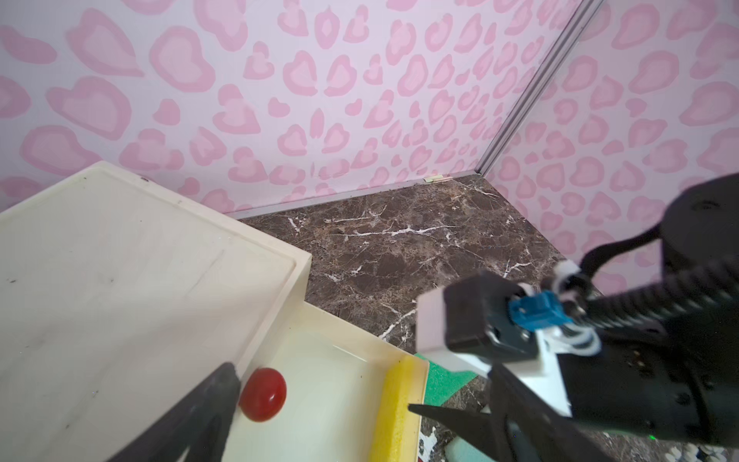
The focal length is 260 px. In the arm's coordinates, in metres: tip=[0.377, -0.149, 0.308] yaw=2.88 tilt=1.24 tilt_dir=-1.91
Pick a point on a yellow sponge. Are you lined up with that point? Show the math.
Yellow sponge: pixel (404, 387)
Spot straight below the gripper: (308, 447)
Error right in the image ≈ 0.082 m
Error up in the image ≈ 0.041 m
Image right, in the arm's axes = (cos(yaw), sin(yaw)) = (cos(2.88), sin(2.88)) = (-0.966, 0.259)
Image up, in the arm's axes = (-sin(yaw), cos(yaw)) = (-0.259, -0.966)
Move = error right × image right + error up × image up = 0.082 × (-0.966, 0.259) + 0.041 × (-0.259, -0.966) = (-0.090, -0.018) m
Target = tip + move = (0.377, -0.149) + (-0.090, -0.018) = (0.287, -0.167) m
Distance to move = √((-0.090)² + (-0.018)²) = 0.092 m
Lined up (within 0.02 m)? 0.092 ≥ 0.02, so no
